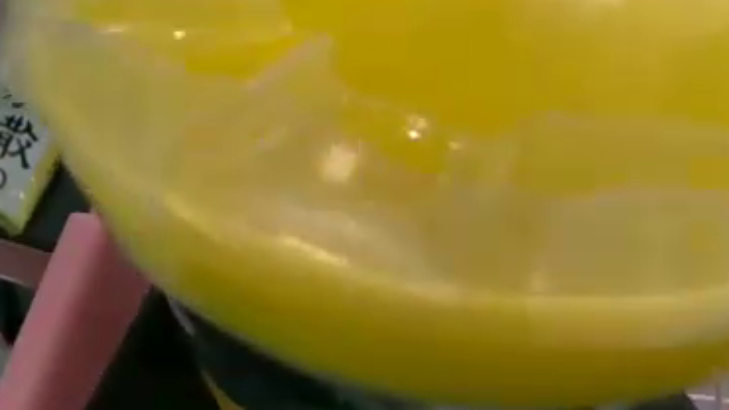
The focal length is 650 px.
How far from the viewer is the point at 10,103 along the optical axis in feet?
1.514

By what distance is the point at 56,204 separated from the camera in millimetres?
442

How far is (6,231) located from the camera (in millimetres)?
444

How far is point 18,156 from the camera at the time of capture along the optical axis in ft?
1.454
